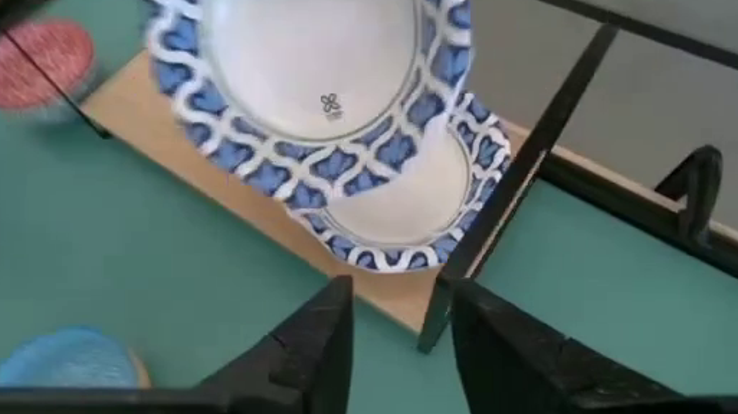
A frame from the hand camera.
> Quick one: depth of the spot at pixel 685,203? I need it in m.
0.429
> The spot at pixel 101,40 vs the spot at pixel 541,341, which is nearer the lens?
spot at pixel 541,341
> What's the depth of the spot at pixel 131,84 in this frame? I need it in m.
0.504
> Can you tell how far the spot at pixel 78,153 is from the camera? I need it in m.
0.519
